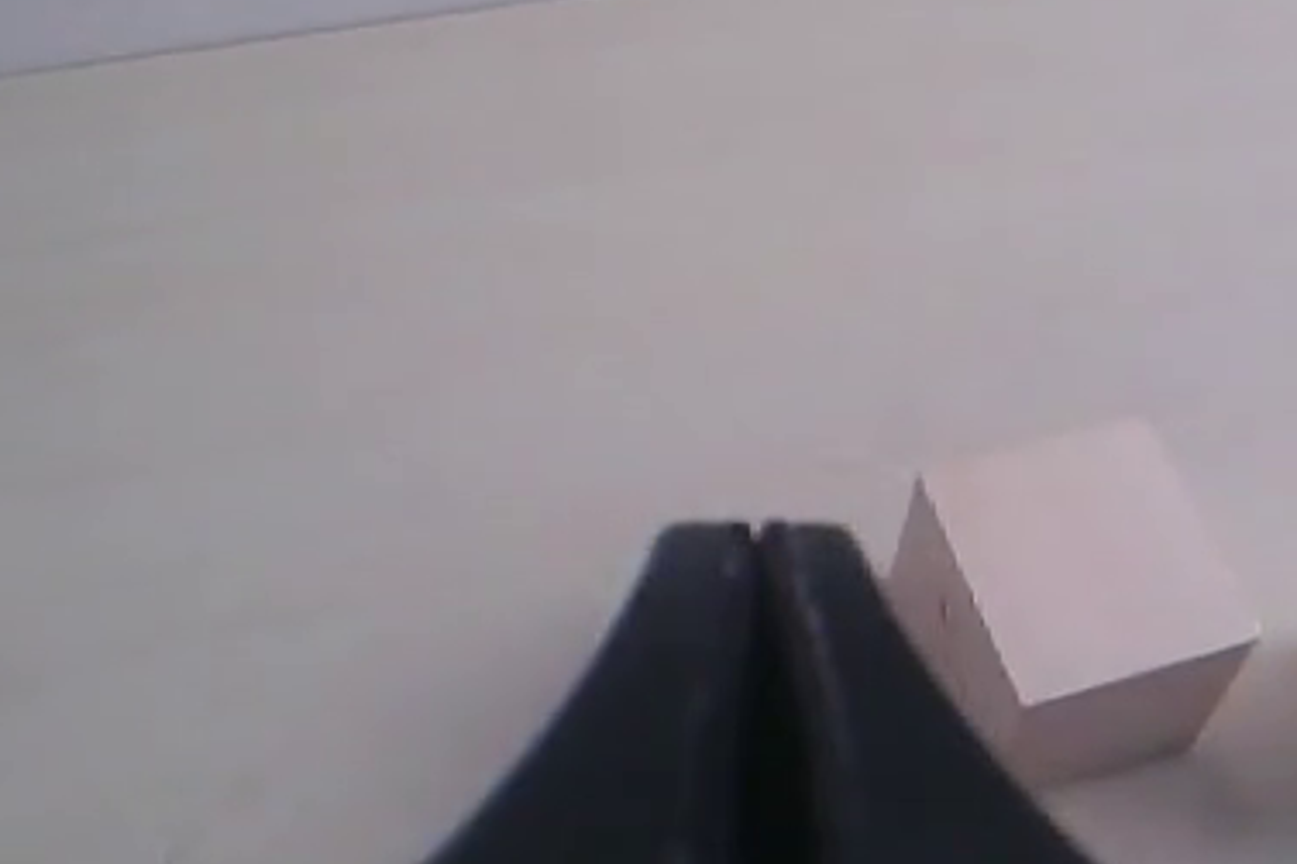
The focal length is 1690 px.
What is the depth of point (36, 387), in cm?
61.8
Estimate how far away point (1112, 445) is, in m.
0.54
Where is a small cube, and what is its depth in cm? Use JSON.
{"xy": [1061, 586], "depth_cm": 50.4}
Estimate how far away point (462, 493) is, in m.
0.60
